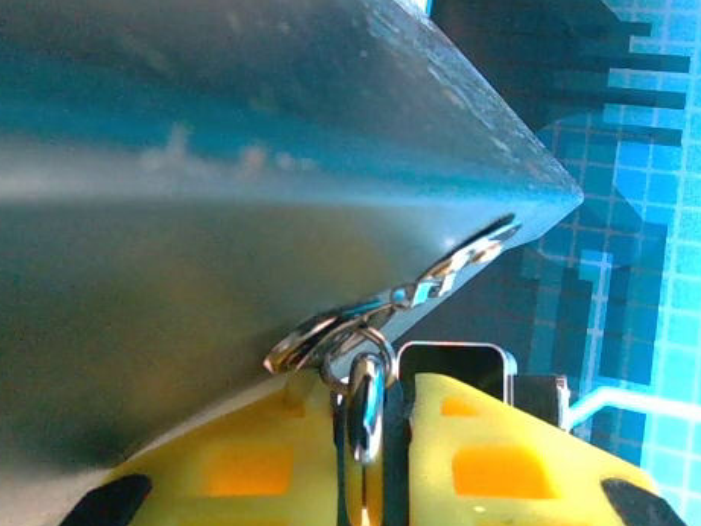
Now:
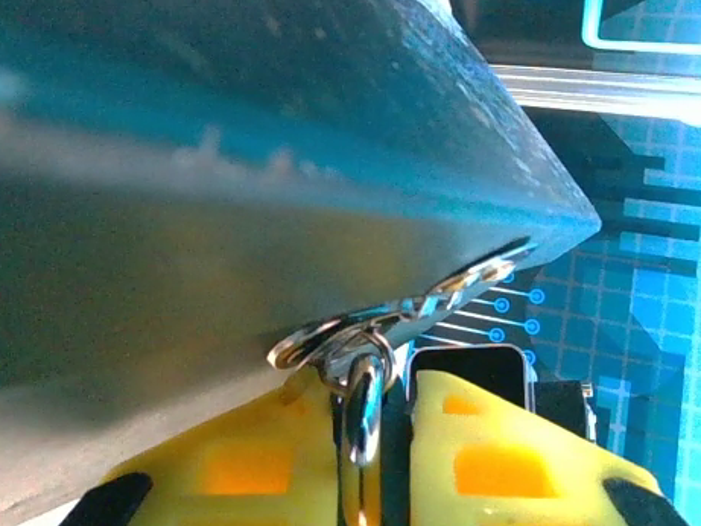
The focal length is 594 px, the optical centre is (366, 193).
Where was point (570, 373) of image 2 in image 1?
[554, 250]
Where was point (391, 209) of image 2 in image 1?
moved
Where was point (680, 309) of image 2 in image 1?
[664, 179]
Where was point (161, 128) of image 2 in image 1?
moved
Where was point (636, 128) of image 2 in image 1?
out of view
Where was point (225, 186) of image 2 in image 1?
moved
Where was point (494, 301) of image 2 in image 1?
hidden
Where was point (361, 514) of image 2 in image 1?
moved
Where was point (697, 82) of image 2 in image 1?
out of view
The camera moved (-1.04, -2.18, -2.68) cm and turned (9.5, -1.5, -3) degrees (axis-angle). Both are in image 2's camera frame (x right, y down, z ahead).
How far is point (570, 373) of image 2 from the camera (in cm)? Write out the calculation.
In image 1: (554, 250)
Lens distortion: small
With the camera's turn undone = (554, 250) rotated by (-9.5, 1.5, 3) degrees = (572, 364)
Disparity in y = 364 − 373 = -9 px, too small to triangulate
Depth ≈ 68.0 cm
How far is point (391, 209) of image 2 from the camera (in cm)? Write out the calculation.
In image 1: it moved, so can't triangulate
Depth ≈ 5.8 cm
